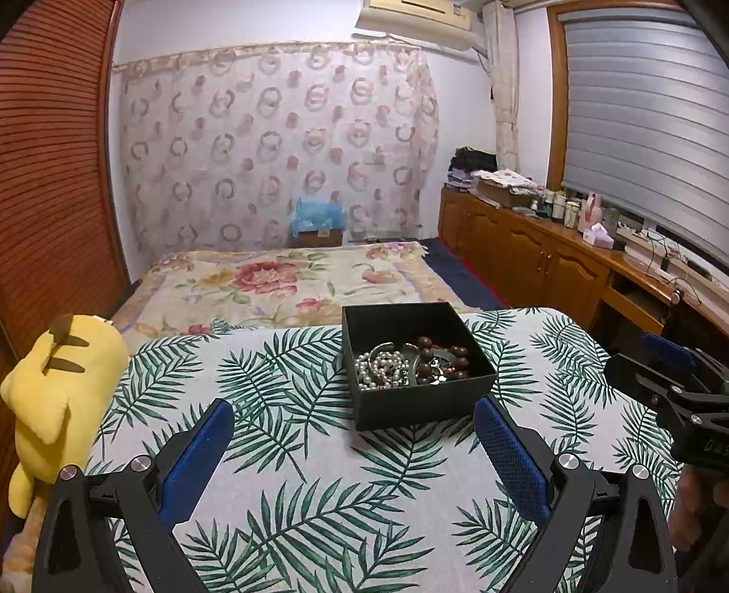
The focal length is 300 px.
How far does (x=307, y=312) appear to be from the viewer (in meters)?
0.94

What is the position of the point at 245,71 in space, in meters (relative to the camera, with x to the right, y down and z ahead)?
(-0.774, -1.533, 1.473)

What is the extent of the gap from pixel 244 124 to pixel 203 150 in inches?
12.78

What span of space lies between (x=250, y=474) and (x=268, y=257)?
1241mm

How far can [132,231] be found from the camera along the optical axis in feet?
5.55

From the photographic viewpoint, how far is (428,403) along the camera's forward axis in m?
0.24

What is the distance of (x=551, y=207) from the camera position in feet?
5.21

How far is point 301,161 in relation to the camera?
1911mm

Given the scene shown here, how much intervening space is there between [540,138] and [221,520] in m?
2.38

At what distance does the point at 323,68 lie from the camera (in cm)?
161.8

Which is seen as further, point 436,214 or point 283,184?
point 436,214

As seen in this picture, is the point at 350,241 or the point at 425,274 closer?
the point at 425,274

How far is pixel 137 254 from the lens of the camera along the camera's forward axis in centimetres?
177.4

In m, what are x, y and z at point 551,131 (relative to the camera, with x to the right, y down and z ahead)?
(1.276, -1.144, 1.524)

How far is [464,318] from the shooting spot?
16.51 inches

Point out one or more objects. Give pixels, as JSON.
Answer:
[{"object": "yellow plush toy", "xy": [63, 388]}]

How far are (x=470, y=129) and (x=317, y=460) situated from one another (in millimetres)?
2528
